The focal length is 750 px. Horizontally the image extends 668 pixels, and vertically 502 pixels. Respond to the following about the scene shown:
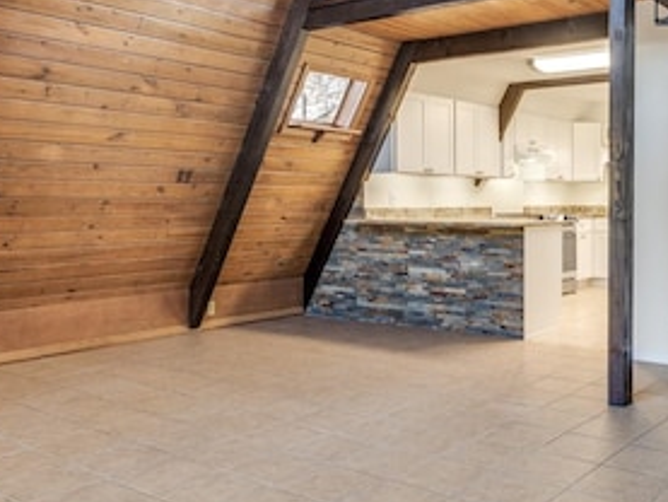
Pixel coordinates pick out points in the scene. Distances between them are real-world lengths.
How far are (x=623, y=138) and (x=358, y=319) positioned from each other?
3539 millimetres

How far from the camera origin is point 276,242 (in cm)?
666

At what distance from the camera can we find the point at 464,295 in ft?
20.0

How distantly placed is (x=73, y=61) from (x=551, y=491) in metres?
3.43

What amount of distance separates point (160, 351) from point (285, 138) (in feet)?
5.83

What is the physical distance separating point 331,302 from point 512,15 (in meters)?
3.21

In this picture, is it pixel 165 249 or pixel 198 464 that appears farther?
pixel 165 249

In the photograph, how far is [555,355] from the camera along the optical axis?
201 inches

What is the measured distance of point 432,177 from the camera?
7879mm

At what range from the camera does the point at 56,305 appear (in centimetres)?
584

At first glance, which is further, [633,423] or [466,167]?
[466,167]

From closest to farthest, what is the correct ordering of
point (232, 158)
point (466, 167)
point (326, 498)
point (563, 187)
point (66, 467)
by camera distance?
point (326, 498) < point (66, 467) < point (232, 158) < point (466, 167) < point (563, 187)

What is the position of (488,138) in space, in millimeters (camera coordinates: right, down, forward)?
(1723, -1246, 8104)

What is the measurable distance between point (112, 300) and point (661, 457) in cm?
431

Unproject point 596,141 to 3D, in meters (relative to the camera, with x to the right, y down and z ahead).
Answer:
(3.43, -1.43, 9.32)

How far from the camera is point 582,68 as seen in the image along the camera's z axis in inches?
270

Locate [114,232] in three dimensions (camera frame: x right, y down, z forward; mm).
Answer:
(-1475, -146, 5589)

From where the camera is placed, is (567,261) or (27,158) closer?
(27,158)

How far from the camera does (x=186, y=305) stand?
6.56m

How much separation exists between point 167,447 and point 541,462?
169 cm

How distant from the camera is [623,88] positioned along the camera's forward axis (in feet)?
12.2

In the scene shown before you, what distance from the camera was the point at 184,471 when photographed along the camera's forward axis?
3369 millimetres

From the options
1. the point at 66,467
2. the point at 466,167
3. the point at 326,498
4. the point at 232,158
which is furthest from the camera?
the point at 466,167
